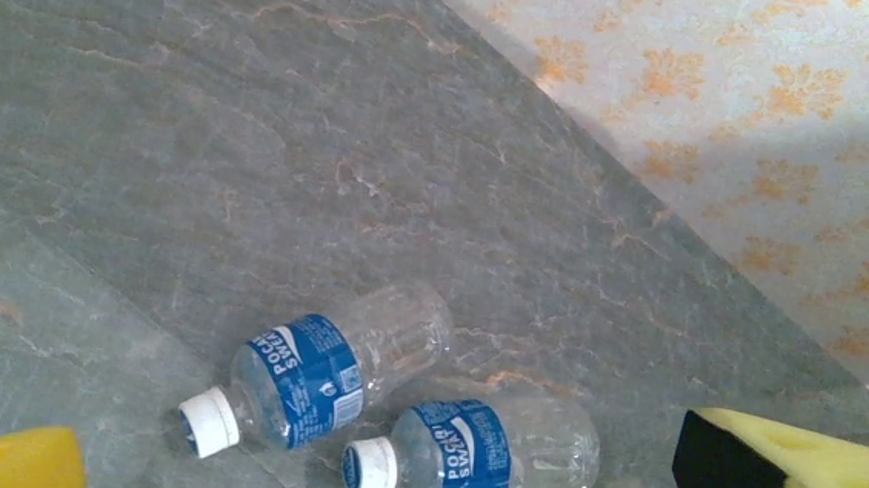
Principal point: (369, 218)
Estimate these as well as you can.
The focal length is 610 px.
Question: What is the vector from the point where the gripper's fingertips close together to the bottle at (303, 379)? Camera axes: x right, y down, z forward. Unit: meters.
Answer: (-0.035, 0.047, 0.215)

